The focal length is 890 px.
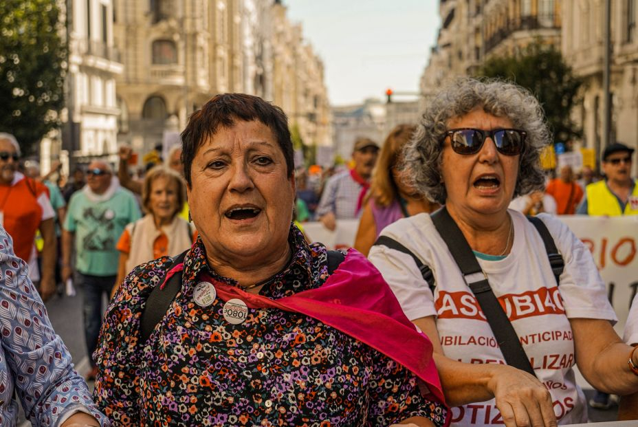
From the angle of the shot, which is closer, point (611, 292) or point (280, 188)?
point (280, 188)

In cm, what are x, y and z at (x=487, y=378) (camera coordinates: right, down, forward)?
(49, 48, 260)

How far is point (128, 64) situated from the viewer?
62.6 meters

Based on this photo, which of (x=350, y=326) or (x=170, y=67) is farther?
(x=170, y=67)

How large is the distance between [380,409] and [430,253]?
0.79 meters

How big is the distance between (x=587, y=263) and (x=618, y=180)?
5424mm

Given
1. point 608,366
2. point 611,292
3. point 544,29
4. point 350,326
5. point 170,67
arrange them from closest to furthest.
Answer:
point 350,326, point 608,366, point 611,292, point 544,29, point 170,67

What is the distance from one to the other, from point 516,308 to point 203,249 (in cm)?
117

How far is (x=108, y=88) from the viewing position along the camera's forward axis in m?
48.9

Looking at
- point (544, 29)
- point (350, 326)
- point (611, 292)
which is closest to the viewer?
point (350, 326)

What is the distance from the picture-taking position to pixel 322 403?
2.42 meters

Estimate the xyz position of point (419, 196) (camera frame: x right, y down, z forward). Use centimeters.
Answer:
(65, -11, 578)

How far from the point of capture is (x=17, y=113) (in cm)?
2505

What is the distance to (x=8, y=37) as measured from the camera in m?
23.6

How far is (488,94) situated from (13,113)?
23.7 metres

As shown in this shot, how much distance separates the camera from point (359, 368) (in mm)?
2510

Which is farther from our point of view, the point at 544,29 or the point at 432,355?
the point at 544,29

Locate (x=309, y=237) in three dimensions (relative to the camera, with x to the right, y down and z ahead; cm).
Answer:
(-9, 24, 903)

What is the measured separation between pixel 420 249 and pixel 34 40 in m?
23.1

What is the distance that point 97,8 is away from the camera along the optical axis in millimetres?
45594

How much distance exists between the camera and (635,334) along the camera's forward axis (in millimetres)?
3012

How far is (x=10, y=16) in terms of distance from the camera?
23.4 meters

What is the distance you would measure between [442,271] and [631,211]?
18.5 feet
